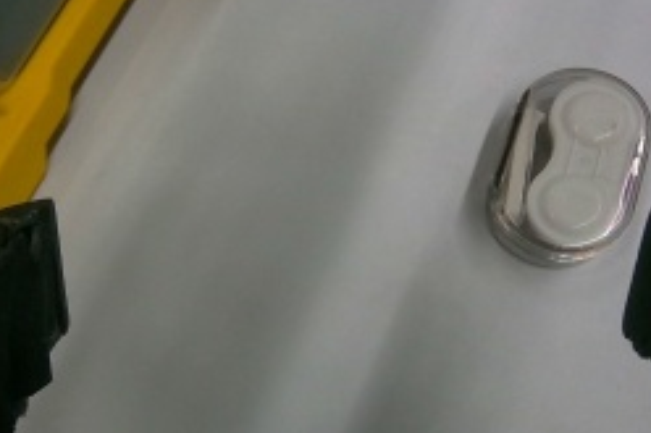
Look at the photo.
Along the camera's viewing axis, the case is 173 mm out.
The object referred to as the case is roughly 64 mm long.
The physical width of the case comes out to 41 mm.
